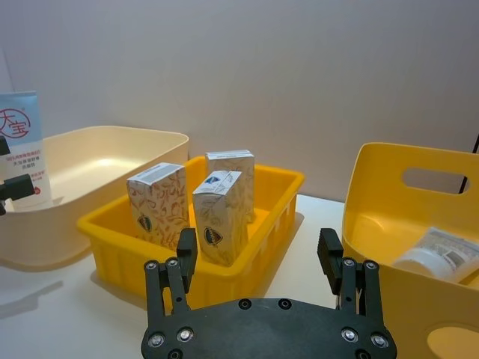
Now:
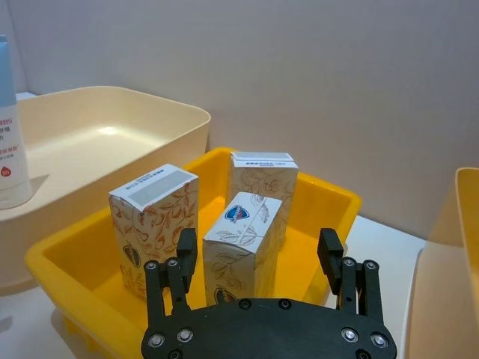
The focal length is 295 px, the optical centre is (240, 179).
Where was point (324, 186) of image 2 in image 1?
[277, 171]
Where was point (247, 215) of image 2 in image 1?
[219, 180]
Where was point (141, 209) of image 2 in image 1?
[150, 184]
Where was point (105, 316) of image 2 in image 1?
[136, 243]
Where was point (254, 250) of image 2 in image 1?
[224, 194]
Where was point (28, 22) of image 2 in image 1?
[28, 84]
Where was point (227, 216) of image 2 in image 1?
[206, 182]
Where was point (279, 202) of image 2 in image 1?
[239, 172]
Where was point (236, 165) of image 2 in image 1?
[210, 159]
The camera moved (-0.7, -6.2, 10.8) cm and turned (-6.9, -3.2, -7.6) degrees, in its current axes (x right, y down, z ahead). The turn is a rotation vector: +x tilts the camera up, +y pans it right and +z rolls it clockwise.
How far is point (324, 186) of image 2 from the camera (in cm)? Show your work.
Same point in image 1: (277, 171)
Lens distortion: small
Without the rotation = (277, 171) rotated by (6.9, 3.2, 7.6) degrees = (297, 141)
Shift in y = 141 - 186 = -45 px
Pixels from centre = 141 - 179 = -38 px
Depth = (focal length × move down - pixels from centre × move ahead) / shift = (295 × (-6.2) - (-38) × 10.8) / (-45) = (-1829 - (-410.4)) / (-45) = -1418.6 / (-45) = 31.5 cm
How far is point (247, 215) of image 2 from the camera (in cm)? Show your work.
Same point in image 1: (219, 180)
Lens distortion: small
Without the rotation = (219, 180) rotated by (6.9, 3.2, 7.6) degrees = (238, 143)
Shift in y = 143 - 215 = -72 px
Pixels from centre = 143 - 179 = -36 px
Depth = (focal length × move down - pixels from centre × move ahead) / shift = (295 × (-6.2) - (-36) × 10.8) / (-72) = (-1829 - (-388.8)) / (-72) = -1440.2 / (-72) = 20.0 cm
